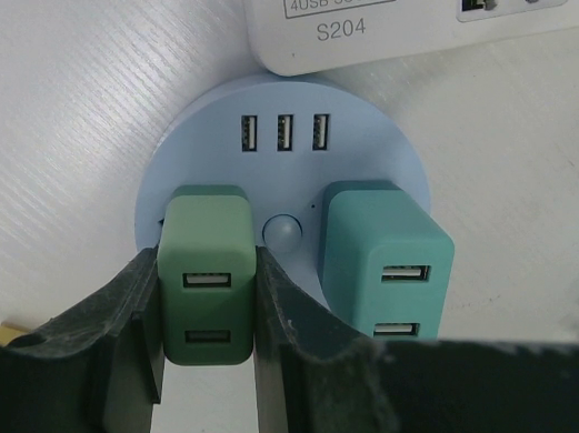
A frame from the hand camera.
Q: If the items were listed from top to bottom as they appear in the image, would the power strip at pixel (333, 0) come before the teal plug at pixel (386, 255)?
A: yes
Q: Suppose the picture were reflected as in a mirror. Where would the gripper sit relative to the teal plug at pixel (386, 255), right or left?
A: right
